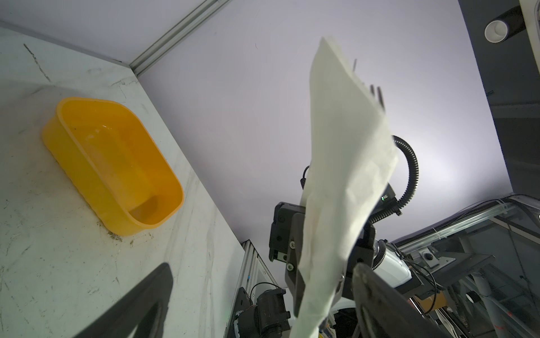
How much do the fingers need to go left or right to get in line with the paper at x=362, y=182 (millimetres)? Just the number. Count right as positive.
+41
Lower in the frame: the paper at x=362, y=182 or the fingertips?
the fingertips
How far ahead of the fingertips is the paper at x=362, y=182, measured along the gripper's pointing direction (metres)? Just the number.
0.005
